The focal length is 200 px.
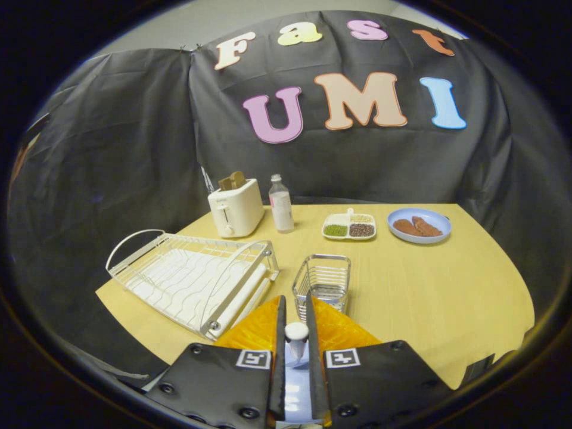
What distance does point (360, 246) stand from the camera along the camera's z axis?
468 mm

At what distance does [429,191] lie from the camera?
2.178 feet

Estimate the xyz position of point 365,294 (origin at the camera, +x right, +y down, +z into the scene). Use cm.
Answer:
(15.1, 17.5, 32.2)

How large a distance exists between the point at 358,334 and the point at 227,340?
0.069 m

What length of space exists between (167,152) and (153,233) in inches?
19.21

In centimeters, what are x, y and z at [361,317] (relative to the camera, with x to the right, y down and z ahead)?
(12.9, 20.4, 27.5)

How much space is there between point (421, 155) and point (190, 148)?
1173 millimetres

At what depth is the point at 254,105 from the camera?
2.690ft

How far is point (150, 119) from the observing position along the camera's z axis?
2.328ft

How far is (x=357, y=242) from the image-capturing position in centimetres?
49.1

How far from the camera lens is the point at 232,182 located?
2.108 ft

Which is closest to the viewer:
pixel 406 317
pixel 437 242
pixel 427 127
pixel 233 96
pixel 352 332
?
pixel 352 332

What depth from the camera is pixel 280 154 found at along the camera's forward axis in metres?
0.883

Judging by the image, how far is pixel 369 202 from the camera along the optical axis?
32.02 inches

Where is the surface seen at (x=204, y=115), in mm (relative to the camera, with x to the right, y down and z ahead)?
(-486, -666, 928)

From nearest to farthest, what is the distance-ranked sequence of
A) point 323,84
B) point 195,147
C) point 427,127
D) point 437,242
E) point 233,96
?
point 437,242 → point 427,127 → point 323,84 → point 233,96 → point 195,147

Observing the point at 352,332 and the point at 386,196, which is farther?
the point at 386,196

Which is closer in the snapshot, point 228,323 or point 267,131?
point 228,323

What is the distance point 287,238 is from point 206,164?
79.7cm

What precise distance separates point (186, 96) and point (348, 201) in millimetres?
1182

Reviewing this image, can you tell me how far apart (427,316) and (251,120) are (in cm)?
106.2

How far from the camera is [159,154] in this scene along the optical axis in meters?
0.813

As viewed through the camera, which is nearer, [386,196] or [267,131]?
[386,196]
